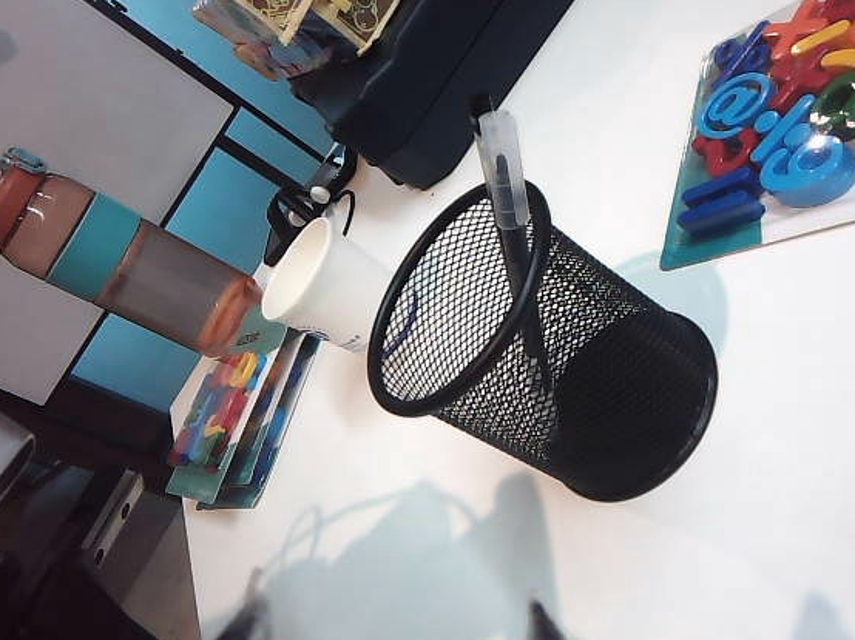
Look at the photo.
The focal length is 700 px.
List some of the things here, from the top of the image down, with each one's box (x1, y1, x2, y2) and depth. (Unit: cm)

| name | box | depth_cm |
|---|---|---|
| pen | [474, 97, 551, 392] | 21.1 |
| black mesh pen holder | [367, 184, 718, 501] | 23.0 |
| white paper cup | [261, 217, 390, 352] | 40.2 |

